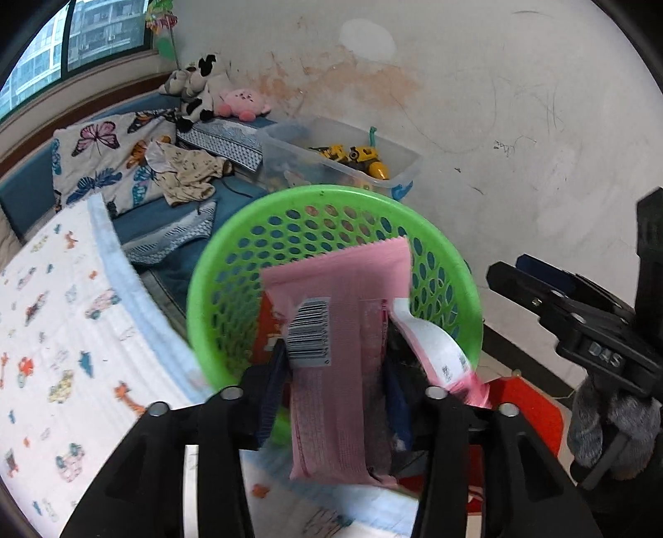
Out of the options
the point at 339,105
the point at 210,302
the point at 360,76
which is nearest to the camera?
the point at 210,302

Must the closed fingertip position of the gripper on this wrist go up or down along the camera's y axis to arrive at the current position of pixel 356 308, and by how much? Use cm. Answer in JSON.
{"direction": "up", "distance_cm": 2.2}

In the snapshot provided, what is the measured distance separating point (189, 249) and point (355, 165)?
50.6 centimetres

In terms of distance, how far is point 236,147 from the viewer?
31.03 inches

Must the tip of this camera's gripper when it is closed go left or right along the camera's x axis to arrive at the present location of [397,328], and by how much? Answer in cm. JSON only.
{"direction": "right", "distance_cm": 3.3}

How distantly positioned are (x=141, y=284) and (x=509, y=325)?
44.75 inches

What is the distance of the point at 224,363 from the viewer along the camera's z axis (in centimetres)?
17.4

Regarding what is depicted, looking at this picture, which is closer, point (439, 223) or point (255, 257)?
point (255, 257)

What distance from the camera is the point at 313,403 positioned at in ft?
0.31

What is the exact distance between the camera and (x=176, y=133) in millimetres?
827

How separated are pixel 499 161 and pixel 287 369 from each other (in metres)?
0.79

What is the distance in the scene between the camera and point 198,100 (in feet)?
2.56

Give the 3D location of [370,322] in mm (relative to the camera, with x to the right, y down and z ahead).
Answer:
(18, 19, 116)

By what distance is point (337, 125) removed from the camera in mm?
765

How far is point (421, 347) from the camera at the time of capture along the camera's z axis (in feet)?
0.35

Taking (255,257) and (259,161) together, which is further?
(259,161)

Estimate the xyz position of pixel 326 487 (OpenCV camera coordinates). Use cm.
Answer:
(-0.3, 14.4, 13.6)

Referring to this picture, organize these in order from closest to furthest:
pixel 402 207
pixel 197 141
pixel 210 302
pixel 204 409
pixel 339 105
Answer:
1. pixel 204 409
2. pixel 210 302
3. pixel 402 207
4. pixel 339 105
5. pixel 197 141

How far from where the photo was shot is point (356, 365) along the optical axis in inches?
3.98

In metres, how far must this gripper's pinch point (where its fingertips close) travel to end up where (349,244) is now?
0.22

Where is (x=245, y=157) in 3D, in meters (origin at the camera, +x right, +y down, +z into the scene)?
(-0.295, -0.434, 0.778)

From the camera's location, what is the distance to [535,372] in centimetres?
87.6

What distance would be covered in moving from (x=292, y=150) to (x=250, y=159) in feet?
0.87

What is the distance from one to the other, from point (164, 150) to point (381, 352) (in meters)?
1.05

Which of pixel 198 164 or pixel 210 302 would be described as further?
pixel 198 164

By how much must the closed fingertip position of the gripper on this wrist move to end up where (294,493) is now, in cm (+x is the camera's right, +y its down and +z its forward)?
(-2.5, 11.2, 0.1)

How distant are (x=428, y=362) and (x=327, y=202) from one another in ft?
0.76
